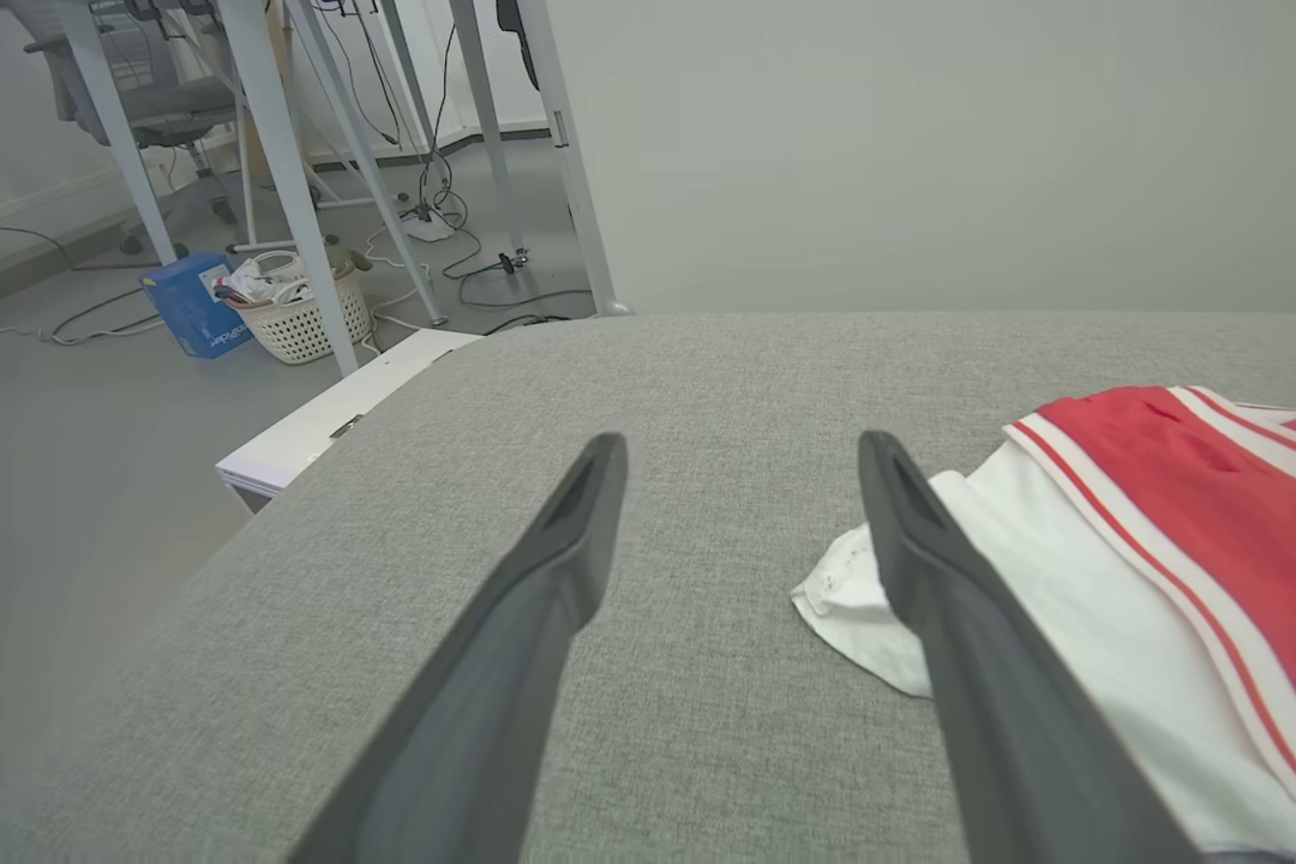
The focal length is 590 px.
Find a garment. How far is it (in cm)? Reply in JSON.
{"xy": [1233, 547], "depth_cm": 18.6}
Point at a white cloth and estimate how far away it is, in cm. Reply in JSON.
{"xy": [1127, 643], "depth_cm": 17.2}
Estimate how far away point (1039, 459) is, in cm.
22.7
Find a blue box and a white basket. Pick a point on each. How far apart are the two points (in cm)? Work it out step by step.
Blue box: at (209, 328), depth ≈ 125.8 cm
White basket: at (283, 322), depth ≈ 114.8 cm
Difference across the image ≈ 25.8 cm
Depth difference = 125.8 − 114.8 = 11.0 cm
Straight-line distance = √(difference across the image² + depth difference²) = √(25.8² + 11.0²) = 28.0 cm
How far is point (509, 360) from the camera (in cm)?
38.7
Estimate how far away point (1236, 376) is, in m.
0.274
